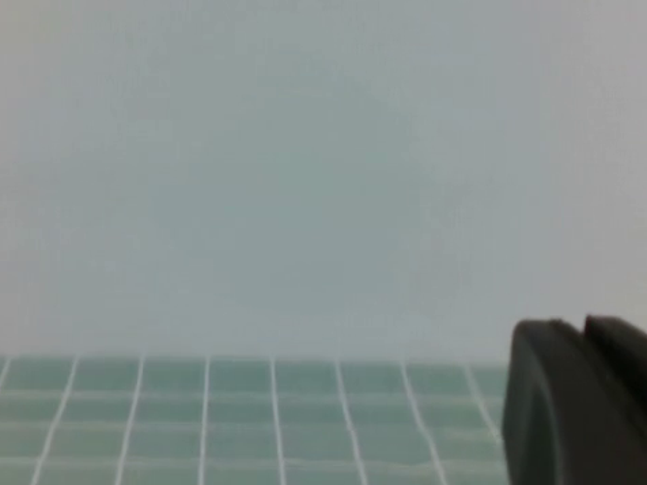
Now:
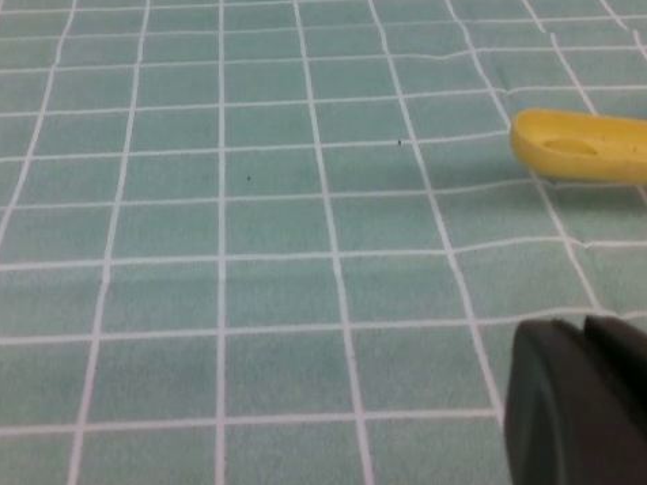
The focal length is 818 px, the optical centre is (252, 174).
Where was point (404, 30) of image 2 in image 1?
[374, 436]
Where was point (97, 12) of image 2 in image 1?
[89, 398]
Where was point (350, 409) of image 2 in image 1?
out of view
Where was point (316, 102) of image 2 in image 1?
out of view
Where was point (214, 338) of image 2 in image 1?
out of view
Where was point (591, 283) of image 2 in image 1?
out of view
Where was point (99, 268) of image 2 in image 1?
out of view
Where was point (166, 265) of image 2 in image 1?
out of view
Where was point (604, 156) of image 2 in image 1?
out of view
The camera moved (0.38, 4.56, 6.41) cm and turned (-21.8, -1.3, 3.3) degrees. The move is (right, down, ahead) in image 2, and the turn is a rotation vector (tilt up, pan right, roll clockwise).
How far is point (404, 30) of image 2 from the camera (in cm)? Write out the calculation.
Same point in image 1: (374, 436)
Lens distortion: small
Without the rotation = (374, 436) rotated by (21.8, 1.3, -3.3) degrees = (393, 109)
Parallax in y = 109 - 30 = 79 px
Pixels from centre = 109 - 174 = -65 px
Depth = (focal length * move down - pixels from centre * move ahead) / parallax = (818 * 4.56 - (-65) * 6.41) / 79 = (3730.08 - (-416.65)) / 79 = 4146.73 / 79 = 52.5 cm
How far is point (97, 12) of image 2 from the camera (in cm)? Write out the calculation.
Same point in image 1: (89, 398)
Lens distortion: small
Without the rotation = (89, 398) rotated by (21.8, 1.3, -3.3) degrees = (117, 89)
Parallax in y = 89 - 12 = 77 px
Pixels from centre = 89 - 174 = -85 px
Depth = (focal length * move down - pixels from centre * move ahead) / parallax = (818 * 4.56 - (-85) * 6.41) / 77 = (3730.08 - (-544.85)) / 77 = 4274.93 / 77 = 55.5 cm
